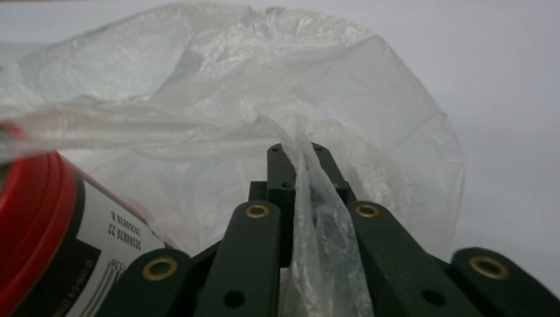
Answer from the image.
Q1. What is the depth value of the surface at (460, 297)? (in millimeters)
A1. ~49 millimetres

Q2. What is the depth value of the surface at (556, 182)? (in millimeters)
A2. ~118 millimetres

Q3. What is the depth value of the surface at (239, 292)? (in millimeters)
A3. ~52 millimetres

